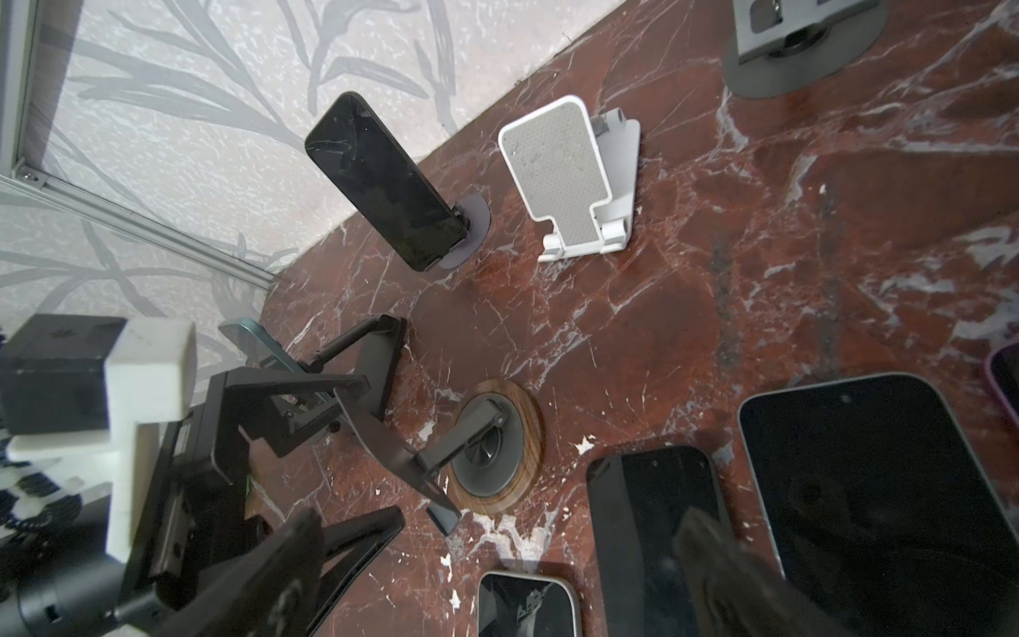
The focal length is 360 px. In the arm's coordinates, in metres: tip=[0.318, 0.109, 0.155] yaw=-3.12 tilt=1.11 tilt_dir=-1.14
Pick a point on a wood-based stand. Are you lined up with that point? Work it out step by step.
Wood-based stand: pixel (491, 449)
Where the gripper would land if lowered straight down: (656, 526)
Error right in the picture ≈ -0.108 m
Error up in the picture ≈ 0.049 m
Picture right, in the arm's axes = (cos(yaw), sin(yaw)) = (cos(-3.12), sin(-3.12)) = (-1.000, -0.022)
Picture up, in the arm's axes = (-sin(yaw), cos(yaw)) = (0.022, -1.000)
Move = error right × picture right + error up × picture up = -0.108 × (-1.000, -0.022) + 0.049 × (0.022, -1.000) = (0.109, -0.047) m
New position = tip + move = (0.318, 0.109) + (0.109, -0.047) = (0.427, 0.062) m
Distance to move = √(0.109² + (-0.047)²) = 0.119 m
Lined up (within 0.02 m)? 0.119 ≥ 0.02, so no
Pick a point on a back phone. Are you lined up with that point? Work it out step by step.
Back phone: pixel (386, 182)
Where the gripper would land if lowered straight down: (656, 526)
Error right in the picture ≈ -0.148 m
Error up in the picture ≈ 0.255 m
Picture right, in the arm's axes = (cos(yaw), sin(yaw)) = (cos(-3.12), sin(-3.12)) = (-1.000, -0.022)
Picture up, in the arm's axes = (-sin(yaw), cos(yaw)) = (0.022, -1.000)
Move = error right × picture right + error up × picture up = -0.148 × (-1.000, -0.022) + 0.255 × (0.022, -1.000) = (0.154, -0.252) m
New position = tip + move = (0.318, 0.109) + (0.154, -0.252) = (0.472, -0.143) m
Distance to move = √(0.154² + (-0.252)²) = 0.295 m
Lined up (within 0.02 m)? 0.295 ≥ 0.02, so no
